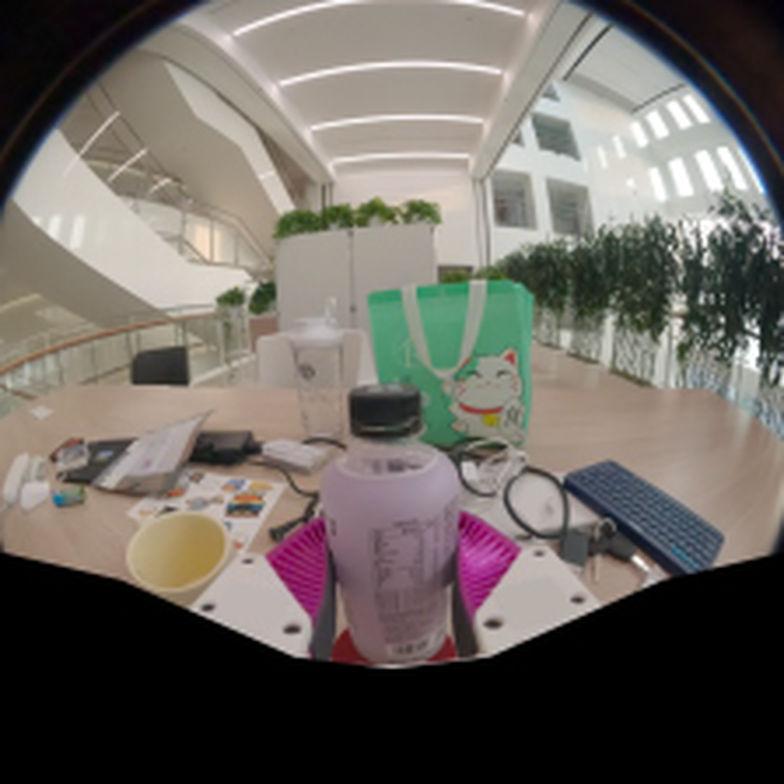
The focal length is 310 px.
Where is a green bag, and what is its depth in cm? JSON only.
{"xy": [456, 351], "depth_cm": 44.6}
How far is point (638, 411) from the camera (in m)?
0.605
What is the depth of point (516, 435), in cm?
44.7
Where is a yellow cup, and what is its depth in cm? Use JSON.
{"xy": [173, 551], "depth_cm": 17.3}
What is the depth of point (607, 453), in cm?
42.6
